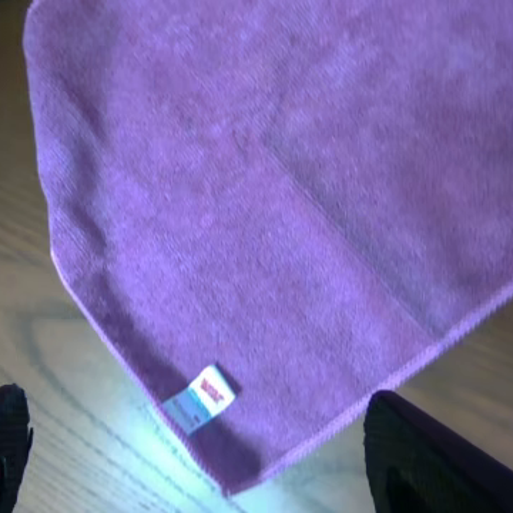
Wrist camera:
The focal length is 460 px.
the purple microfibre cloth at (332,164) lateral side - Right.
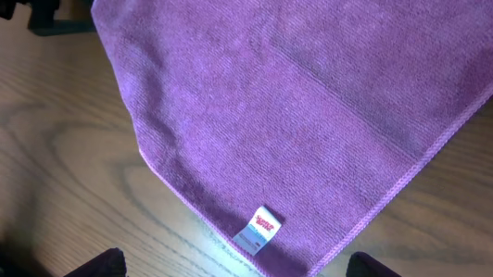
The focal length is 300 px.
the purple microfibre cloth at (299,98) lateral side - Right.
